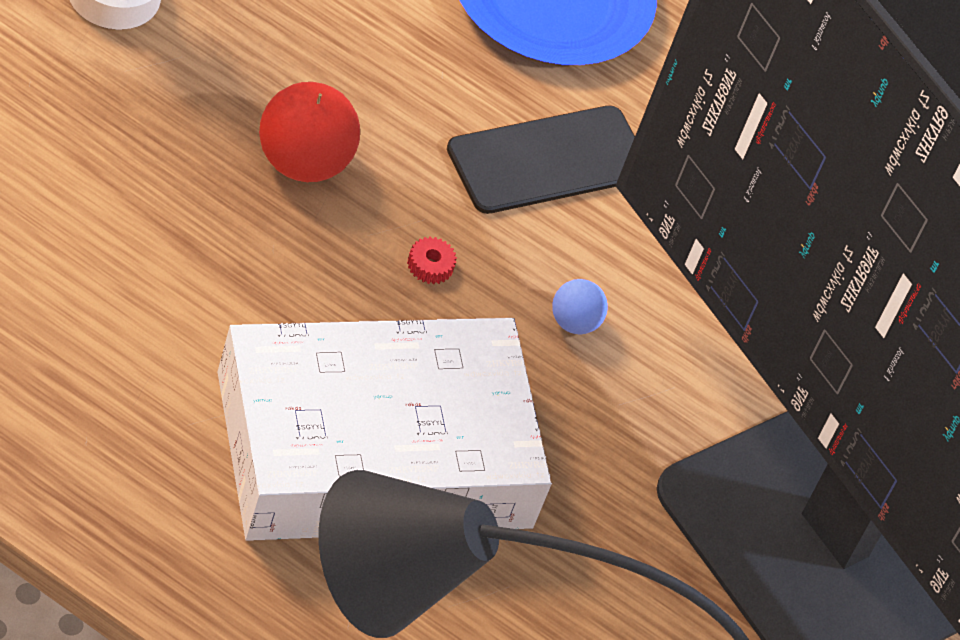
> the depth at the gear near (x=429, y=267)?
About 2.78 metres.
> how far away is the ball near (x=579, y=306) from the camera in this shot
About 2.76 metres.
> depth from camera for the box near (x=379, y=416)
About 2.63 metres.
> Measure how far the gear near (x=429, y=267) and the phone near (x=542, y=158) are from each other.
About 0.16 metres.
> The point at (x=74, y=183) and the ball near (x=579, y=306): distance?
About 0.40 metres.
